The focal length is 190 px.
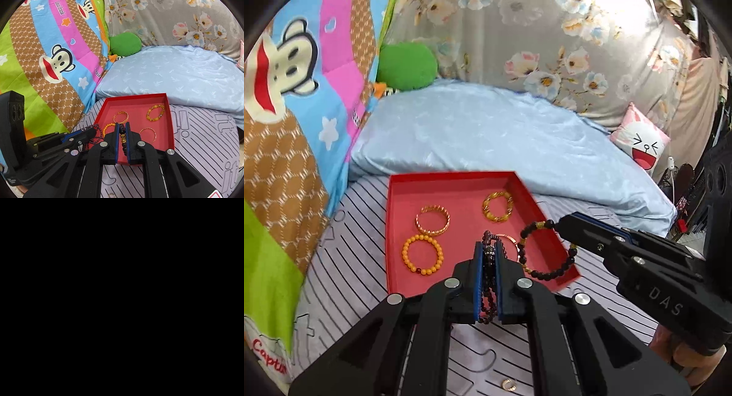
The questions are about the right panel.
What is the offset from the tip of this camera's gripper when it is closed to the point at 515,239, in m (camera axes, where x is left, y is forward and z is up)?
(-0.046, 0.178, -0.036)

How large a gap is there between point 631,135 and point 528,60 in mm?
750

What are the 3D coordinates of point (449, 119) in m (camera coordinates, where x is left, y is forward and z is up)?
(0.115, 0.520, 0.237)

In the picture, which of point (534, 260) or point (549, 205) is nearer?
point (534, 260)

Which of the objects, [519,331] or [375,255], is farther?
[375,255]

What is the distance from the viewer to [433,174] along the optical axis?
1.034 ft

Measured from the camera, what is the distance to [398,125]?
1.414 feet

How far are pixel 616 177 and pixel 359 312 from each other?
2.510ft

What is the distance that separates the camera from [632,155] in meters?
0.87

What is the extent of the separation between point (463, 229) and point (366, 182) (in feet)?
0.73

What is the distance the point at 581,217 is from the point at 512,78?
104.7 cm

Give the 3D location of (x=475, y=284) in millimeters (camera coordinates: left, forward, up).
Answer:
(6, 78, -39)

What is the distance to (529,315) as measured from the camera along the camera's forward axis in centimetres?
6.2

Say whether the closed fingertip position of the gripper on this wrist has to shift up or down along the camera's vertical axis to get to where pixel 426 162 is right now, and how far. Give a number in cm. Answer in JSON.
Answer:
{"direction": "up", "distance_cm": 10.6}

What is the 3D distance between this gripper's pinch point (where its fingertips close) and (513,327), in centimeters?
15.3

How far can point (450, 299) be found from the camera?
71mm

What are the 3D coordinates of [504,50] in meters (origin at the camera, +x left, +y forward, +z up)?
(-0.087, 0.765, 0.780)

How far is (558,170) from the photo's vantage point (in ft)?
1.49

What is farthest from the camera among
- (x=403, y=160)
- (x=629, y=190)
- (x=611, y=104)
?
(x=611, y=104)

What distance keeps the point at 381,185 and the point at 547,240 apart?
1.052ft

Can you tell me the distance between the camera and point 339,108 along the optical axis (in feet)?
0.83

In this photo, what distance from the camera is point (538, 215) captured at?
309 mm

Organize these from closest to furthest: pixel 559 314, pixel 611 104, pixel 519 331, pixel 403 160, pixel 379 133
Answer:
1. pixel 559 314
2. pixel 519 331
3. pixel 403 160
4. pixel 379 133
5. pixel 611 104

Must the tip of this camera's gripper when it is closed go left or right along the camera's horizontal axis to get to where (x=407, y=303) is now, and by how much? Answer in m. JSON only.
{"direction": "left", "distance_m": 0.034}

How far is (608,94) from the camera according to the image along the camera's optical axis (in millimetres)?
879

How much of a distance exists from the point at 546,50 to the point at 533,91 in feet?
0.92
